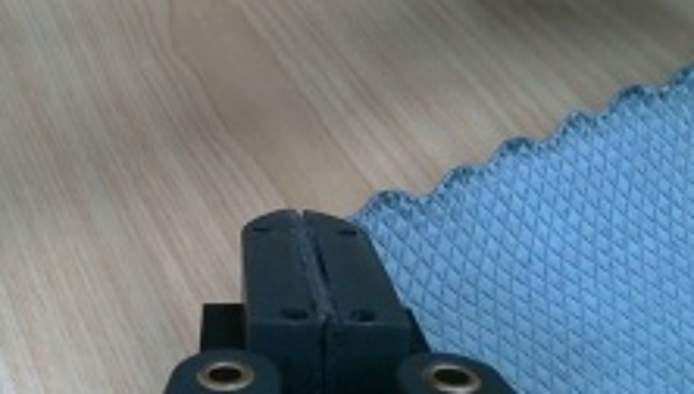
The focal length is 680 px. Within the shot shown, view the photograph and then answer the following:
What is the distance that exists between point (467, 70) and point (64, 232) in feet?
0.367

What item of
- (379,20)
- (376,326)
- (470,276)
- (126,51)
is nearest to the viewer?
(376,326)

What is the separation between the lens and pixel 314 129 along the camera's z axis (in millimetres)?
168

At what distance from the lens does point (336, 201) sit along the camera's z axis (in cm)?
15.5

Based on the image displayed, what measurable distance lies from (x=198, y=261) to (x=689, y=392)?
0.090 metres

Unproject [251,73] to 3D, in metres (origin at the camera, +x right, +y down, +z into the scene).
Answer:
(-0.025, -0.032, 0.176)

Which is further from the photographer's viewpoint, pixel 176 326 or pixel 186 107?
pixel 186 107

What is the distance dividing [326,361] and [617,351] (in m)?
0.063

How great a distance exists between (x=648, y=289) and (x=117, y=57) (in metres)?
0.132

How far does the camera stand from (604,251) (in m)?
0.137

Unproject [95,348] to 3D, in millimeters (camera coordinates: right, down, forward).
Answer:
(-48, 29, 124)

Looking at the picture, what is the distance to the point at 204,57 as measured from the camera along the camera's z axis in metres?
0.177

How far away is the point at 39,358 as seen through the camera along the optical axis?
12.1 cm

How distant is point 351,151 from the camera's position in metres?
0.165

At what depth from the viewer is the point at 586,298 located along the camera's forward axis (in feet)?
0.419

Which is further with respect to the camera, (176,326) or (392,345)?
(176,326)

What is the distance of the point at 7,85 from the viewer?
0.526ft

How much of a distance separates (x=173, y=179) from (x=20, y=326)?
47 mm

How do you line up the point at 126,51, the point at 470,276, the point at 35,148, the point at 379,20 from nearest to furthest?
the point at 470,276 → the point at 35,148 → the point at 126,51 → the point at 379,20

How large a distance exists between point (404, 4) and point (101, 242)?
0.112 m

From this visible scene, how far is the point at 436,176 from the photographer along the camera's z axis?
16.5cm

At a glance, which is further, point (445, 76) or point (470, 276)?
point (445, 76)

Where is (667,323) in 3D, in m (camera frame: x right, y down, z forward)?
(0.055, 0.022, 0.126)
